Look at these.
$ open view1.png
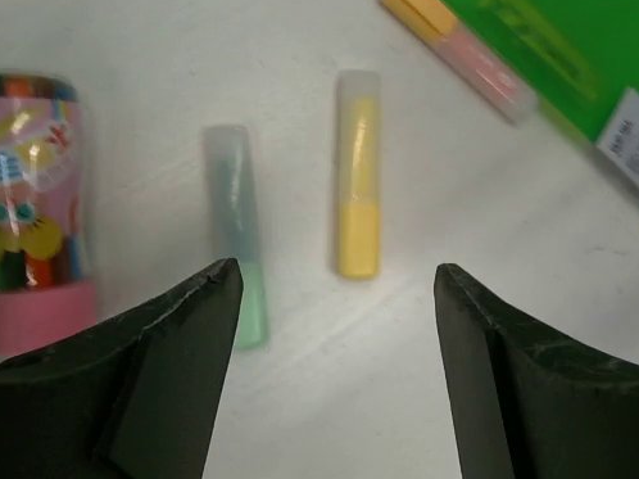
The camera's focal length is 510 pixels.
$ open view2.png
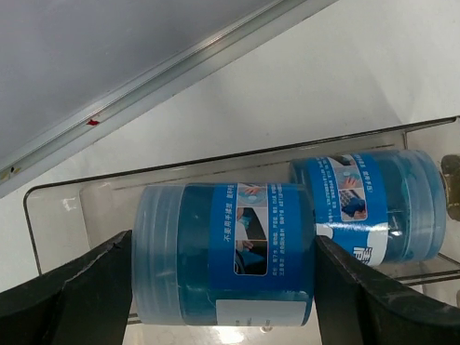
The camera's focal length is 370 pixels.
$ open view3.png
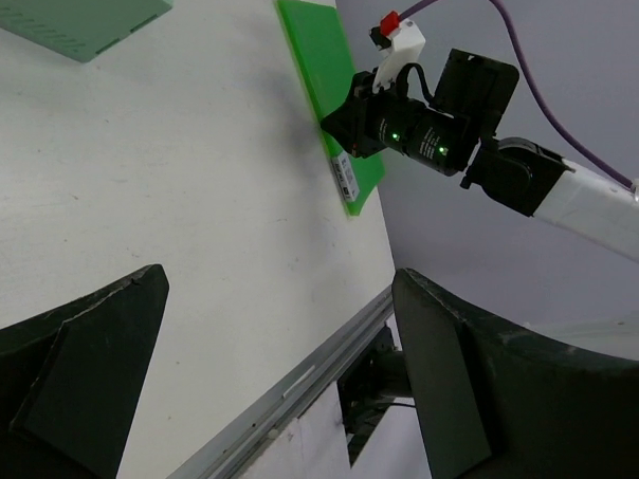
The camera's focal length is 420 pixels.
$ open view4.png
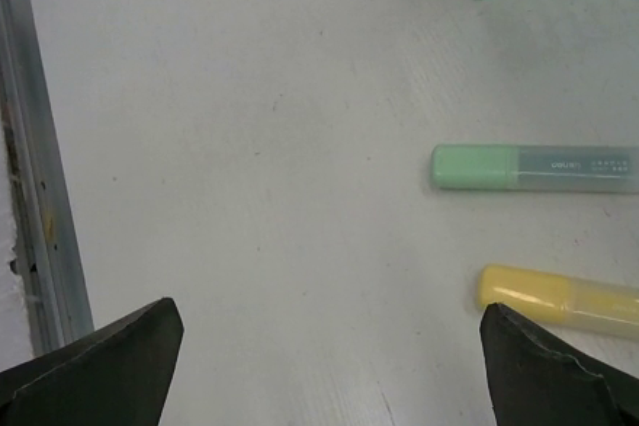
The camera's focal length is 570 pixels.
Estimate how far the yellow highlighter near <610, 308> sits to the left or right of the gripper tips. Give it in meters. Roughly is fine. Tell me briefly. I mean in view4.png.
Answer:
0.13 meters to the right.
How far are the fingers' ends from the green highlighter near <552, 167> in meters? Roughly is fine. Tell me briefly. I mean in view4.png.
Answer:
0.19 meters.
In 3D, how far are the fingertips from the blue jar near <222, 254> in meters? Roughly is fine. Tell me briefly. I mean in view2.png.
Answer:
approx 0.02 meters
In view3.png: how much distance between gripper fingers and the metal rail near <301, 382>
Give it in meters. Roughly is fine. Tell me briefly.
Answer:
Looks like 0.33 meters.
